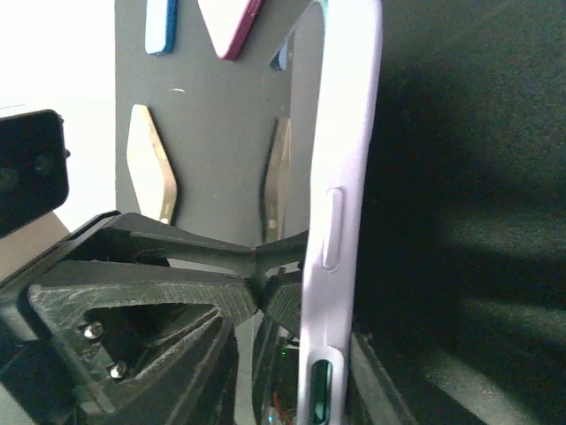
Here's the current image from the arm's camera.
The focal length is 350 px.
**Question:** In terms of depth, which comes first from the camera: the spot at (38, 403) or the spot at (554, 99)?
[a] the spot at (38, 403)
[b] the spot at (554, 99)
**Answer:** [b]

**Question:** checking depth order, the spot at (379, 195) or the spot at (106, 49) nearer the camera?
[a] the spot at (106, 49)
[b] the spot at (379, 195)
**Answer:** [b]

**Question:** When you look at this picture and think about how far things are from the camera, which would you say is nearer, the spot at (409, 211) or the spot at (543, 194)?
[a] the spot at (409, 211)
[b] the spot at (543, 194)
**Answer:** [b]

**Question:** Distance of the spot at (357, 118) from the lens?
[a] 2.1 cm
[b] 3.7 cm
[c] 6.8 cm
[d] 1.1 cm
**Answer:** [c]

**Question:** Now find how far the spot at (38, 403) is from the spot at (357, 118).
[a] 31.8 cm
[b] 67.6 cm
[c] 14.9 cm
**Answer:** [c]

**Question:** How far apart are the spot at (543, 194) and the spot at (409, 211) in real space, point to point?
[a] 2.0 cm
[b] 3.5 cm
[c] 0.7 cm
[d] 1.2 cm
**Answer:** [b]

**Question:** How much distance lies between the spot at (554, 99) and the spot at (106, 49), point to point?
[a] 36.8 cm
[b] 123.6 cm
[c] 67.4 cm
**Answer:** [c]

